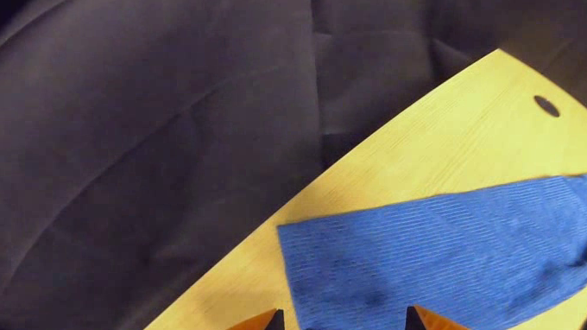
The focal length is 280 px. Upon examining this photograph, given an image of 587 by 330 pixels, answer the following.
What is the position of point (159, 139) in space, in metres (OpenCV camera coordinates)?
(-0.248, -0.063, 0.468)

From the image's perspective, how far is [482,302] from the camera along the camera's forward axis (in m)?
0.146

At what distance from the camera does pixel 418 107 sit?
0.307m

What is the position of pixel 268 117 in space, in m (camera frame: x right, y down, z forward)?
(-0.056, -0.121, 0.601)

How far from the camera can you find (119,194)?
460 millimetres

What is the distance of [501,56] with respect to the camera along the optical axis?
16.10 inches

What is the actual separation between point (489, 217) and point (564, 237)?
0.100m

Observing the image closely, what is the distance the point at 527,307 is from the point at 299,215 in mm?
214

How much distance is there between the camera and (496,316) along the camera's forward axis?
0.134m

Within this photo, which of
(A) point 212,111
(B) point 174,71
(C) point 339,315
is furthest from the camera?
(A) point 212,111

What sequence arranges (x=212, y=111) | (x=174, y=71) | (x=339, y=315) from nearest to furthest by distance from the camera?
(x=339, y=315)
(x=174, y=71)
(x=212, y=111)

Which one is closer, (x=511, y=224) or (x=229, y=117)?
(x=511, y=224)

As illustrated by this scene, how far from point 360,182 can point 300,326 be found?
146 millimetres

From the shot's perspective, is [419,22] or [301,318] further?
[419,22]

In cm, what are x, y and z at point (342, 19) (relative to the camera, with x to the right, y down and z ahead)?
(8.4, -35.9, 51.0)

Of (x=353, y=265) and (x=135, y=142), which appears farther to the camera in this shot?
(x=135, y=142)

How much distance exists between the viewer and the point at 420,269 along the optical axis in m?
0.178

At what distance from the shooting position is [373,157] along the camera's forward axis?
0.258 metres

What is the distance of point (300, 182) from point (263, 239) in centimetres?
58.6

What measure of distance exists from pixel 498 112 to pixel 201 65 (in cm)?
46.9

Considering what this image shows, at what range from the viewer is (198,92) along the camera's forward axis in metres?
0.467

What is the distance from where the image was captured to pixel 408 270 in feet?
0.588

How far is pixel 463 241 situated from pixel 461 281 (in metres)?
0.039
